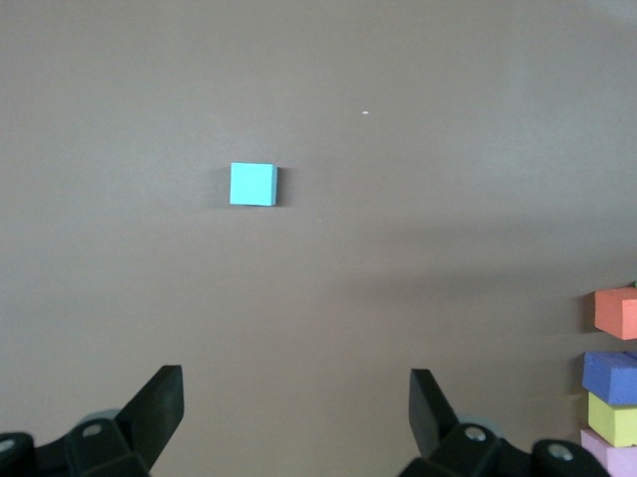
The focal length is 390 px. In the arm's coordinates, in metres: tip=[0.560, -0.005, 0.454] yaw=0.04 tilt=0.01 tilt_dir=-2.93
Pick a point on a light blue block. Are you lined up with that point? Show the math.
Light blue block: at (253, 181)
Where the gripper would land: (319, 255)
Offset right in the image ≈ -0.090 m
Offset up in the image ≈ 0.116 m
Image right, in the arm's axes = (cos(yaw), sin(yaw)) = (cos(0.04), sin(0.04)) = (0.999, 0.040)
Image up, in the arm's axes = (-sin(yaw), cos(yaw)) = (-0.040, 0.999)
Move = offset right · image right + offset up · image up = -0.090 · (0.999, 0.040) + 0.116 · (-0.040, 0.999) = (-0.095, 0.112) m
Goal = tip + move = (0.560, -0.005) + (-0.095, 0.112) = (0.465, 0.107) m
Distance to move = √((-0.095)² + 0.112²) = 0.147 m
Lined up (within 0.02 m)? 0.147 ≥ 0.02, so no
